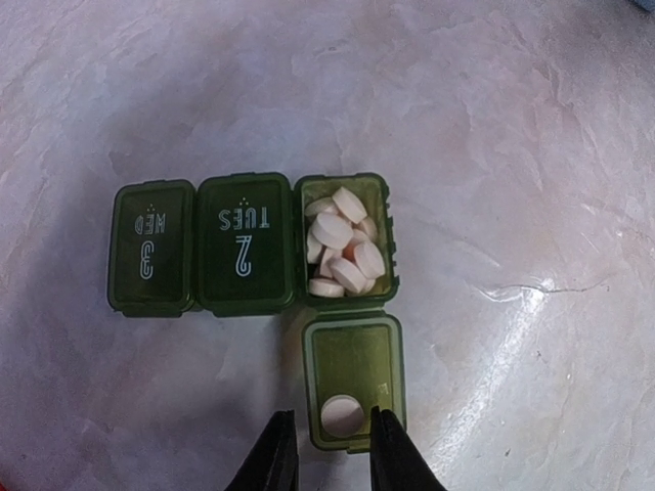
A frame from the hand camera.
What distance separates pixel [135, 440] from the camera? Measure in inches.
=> 4 in
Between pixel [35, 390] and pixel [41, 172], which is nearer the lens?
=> pixel [35, 390]
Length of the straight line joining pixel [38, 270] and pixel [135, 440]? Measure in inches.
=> 3 in
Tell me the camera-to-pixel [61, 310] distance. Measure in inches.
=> 5 in
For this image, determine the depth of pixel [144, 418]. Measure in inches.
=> 4 in
